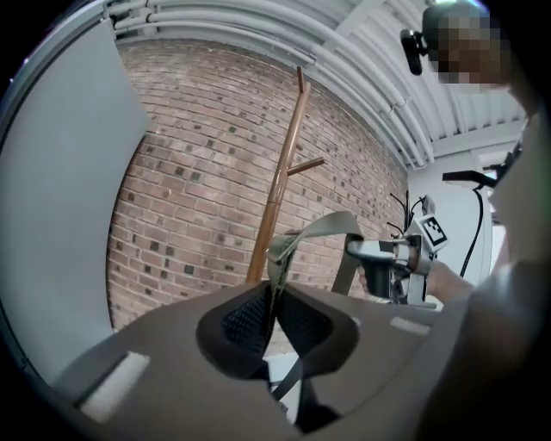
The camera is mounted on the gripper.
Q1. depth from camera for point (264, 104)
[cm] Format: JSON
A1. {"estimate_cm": 62.2}

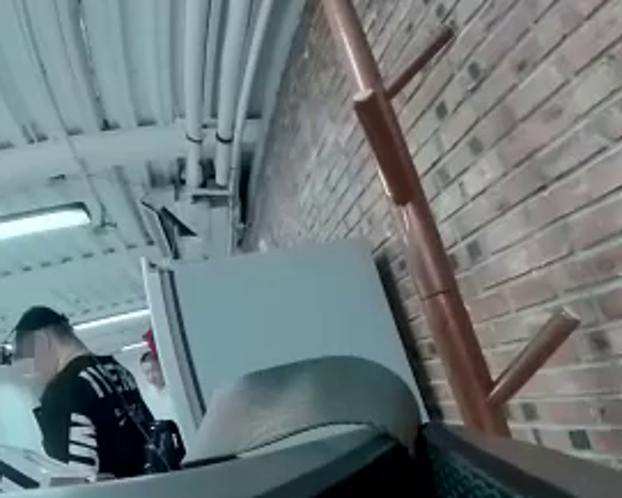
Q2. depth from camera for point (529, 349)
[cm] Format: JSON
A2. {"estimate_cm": 18.5}

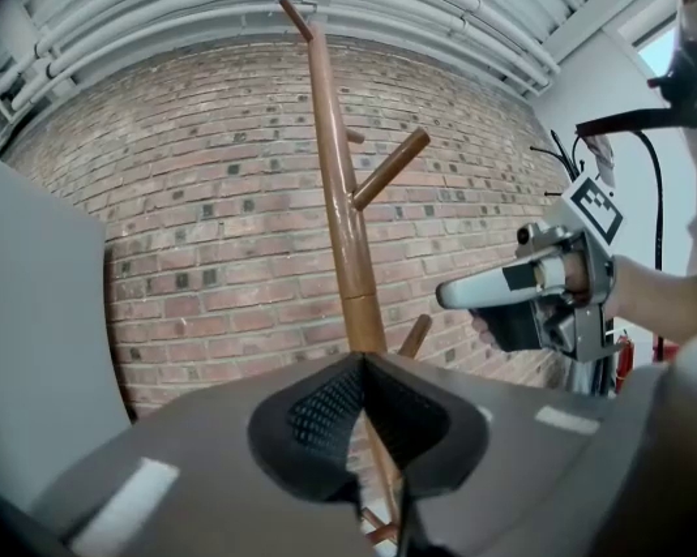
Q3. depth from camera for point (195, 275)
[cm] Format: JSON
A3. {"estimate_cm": 43.1}

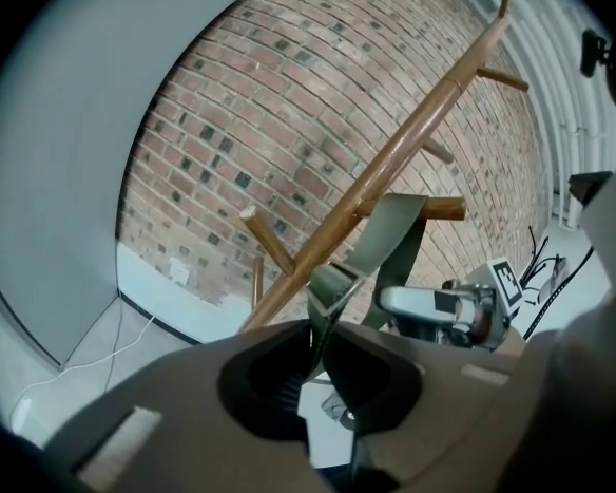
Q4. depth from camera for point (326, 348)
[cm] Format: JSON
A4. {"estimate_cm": 9.5}

